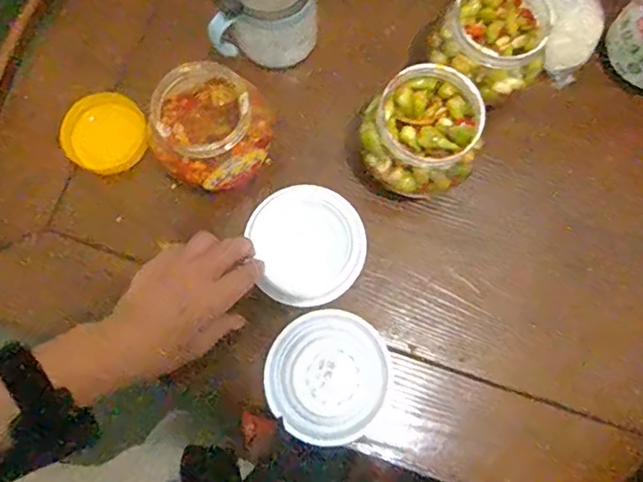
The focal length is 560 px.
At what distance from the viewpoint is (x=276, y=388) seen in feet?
1.625

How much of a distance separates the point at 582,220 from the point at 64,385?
62.7 centimetres

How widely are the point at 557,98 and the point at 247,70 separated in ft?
1.407

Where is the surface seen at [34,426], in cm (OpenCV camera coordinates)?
(-18.9, 12.0, 39.3)

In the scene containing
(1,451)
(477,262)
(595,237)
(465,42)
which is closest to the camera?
(1,451)

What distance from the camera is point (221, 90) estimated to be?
1.590 feet

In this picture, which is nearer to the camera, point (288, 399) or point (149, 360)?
point (149, 360)

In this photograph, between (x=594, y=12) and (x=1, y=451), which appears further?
(x=594, y=12)

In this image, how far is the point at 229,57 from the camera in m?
0.555

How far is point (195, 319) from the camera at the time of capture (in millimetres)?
437

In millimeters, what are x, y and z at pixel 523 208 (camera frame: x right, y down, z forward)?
(285, -48, 769)

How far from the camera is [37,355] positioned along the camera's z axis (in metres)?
0.391

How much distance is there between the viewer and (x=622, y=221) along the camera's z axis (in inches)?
27.23

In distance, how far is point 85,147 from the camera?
55.9 cm

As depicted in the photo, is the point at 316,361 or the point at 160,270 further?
the point at 316,361

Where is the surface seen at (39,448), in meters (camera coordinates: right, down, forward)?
(-0.188, 0.137, 0.401)

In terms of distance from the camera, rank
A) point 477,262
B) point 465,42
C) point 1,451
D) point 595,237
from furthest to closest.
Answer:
1. point 477,262
2. point 595,237
3. point 465,42
4. point 1,451

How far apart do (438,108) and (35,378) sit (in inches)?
14.82

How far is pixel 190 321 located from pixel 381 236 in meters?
0.446

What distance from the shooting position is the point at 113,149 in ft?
1.864

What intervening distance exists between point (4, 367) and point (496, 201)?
0.626m

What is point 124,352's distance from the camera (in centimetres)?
41.6

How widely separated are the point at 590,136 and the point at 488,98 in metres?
0.284
